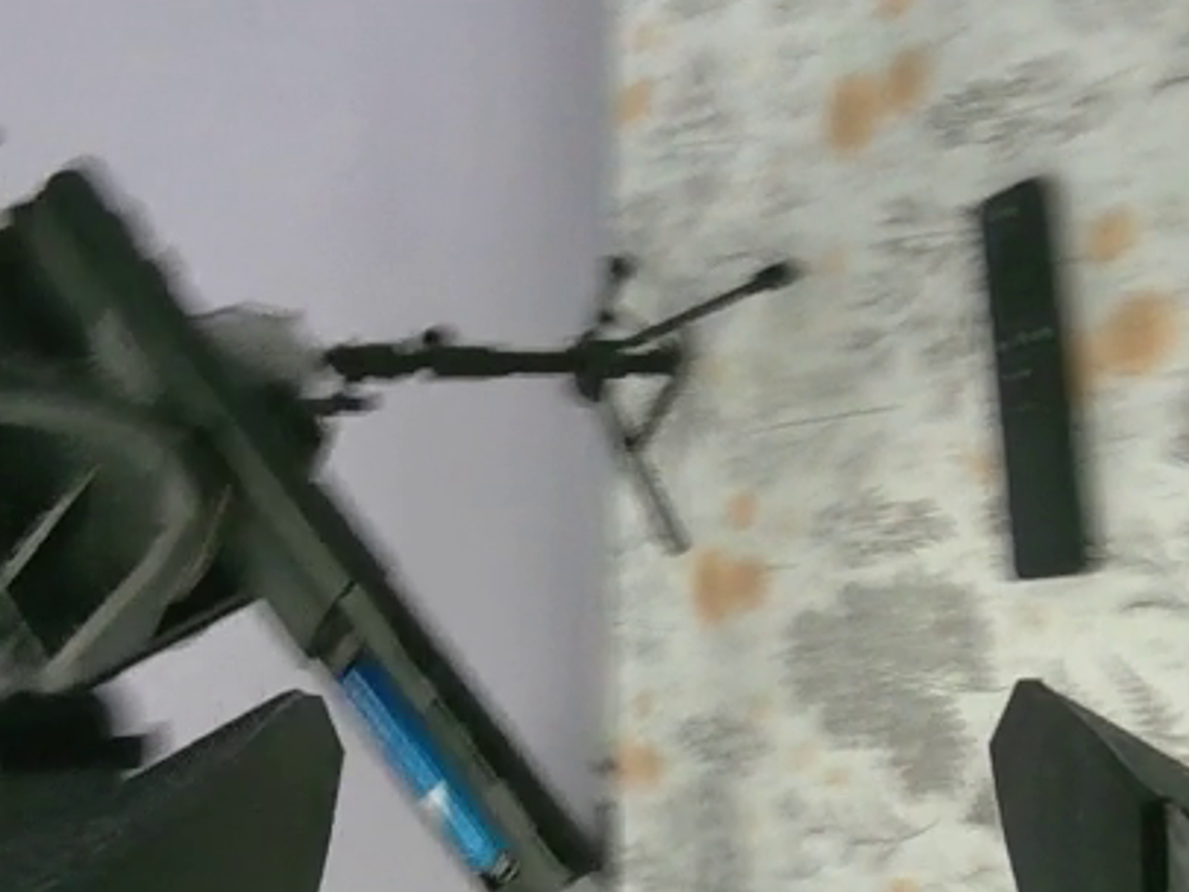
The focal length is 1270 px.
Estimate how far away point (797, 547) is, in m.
0.64
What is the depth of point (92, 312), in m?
0.22
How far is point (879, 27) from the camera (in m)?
0.57
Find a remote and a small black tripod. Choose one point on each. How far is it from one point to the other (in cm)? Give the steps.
Remote: at (1020, 212), depth ≈ 48.8 cm
Small black tripod: at (603, 353), depth ≈ 69.9 cm
Difference in the image plane ≈ 17.3 cm
Depth difference = 69.9 - 48.8 = 21.1 cm
Straight-line distance = √(difference in the image plane² + depth difference²) = √(17.3² + 21.1²) = 27.3 cm
